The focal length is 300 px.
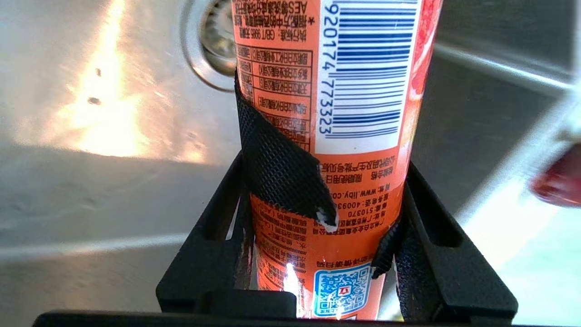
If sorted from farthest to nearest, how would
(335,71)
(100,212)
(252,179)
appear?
(100,212) → (252,179) → (335,71)

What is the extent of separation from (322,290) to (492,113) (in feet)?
1.11

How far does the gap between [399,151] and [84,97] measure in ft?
0.88

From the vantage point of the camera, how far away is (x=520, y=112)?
32.0cm

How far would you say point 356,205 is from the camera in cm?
8.5

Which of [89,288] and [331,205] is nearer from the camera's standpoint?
[331,205]

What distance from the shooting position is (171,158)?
338 millimetres

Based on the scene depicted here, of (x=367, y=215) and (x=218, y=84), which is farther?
(x=218, y=84)

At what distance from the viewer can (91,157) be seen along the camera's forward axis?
282 millimetres

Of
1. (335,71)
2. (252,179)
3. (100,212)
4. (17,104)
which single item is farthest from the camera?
(100,212)

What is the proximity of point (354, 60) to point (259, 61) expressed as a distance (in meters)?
0.02

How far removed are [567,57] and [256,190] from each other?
365 millimetres

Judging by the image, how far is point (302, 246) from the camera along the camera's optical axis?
0.299 feet

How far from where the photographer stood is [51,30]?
21.1 cm

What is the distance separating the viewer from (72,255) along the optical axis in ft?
0.99

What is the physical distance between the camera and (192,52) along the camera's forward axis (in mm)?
286

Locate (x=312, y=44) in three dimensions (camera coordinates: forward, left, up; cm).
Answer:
(6.8, -0.5, 2.8)

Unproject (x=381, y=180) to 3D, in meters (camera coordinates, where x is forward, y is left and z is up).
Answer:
(0.084, -0.026, -0.004)

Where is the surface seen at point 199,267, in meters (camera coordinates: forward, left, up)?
(0.076, 0.023, -0.026)

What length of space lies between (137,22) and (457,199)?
1.257 feet

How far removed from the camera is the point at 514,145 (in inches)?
12.83

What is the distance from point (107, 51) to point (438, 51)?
1.191 ft

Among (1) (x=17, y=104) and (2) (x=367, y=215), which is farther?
(1) (x=17, y=104)
